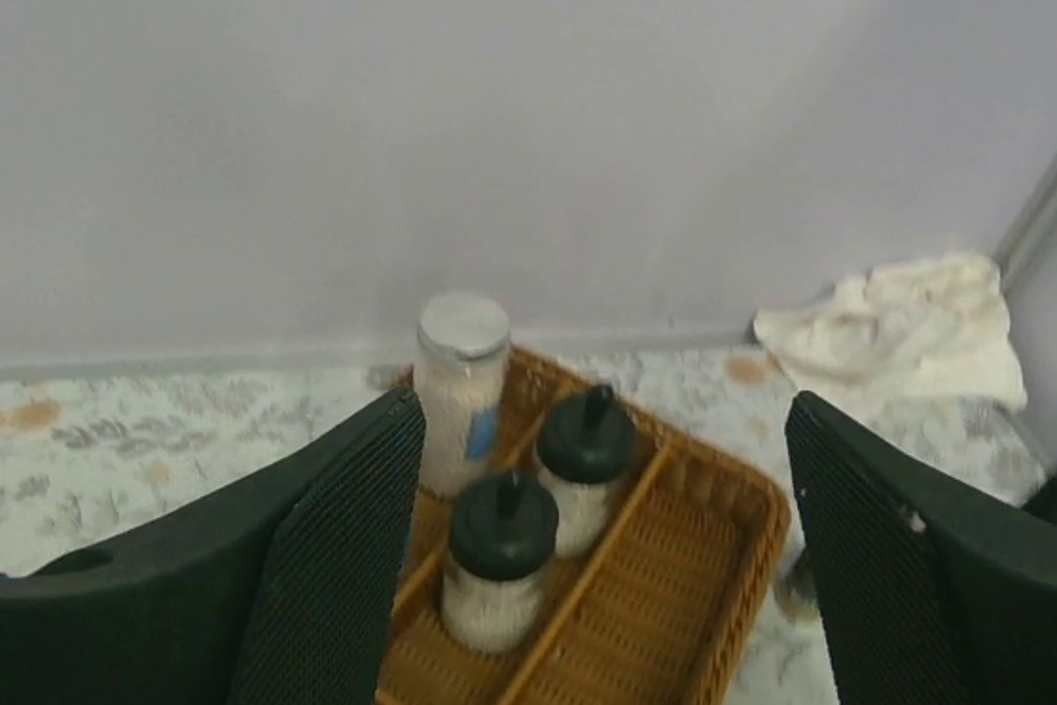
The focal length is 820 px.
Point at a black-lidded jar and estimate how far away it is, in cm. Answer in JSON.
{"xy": [506, 518], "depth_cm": 45.8}
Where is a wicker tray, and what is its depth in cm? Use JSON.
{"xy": [612, 683], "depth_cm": 51.6}
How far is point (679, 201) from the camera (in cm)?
69.8
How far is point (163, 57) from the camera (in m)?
0.498
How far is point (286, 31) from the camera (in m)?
0.509
